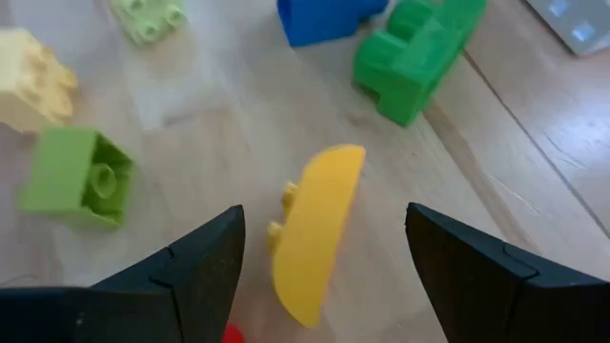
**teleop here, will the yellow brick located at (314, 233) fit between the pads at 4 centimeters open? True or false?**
true

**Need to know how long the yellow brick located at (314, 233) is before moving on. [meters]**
It's about 0.056 meters long.

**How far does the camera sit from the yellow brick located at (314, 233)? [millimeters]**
That's 103 millimeters.

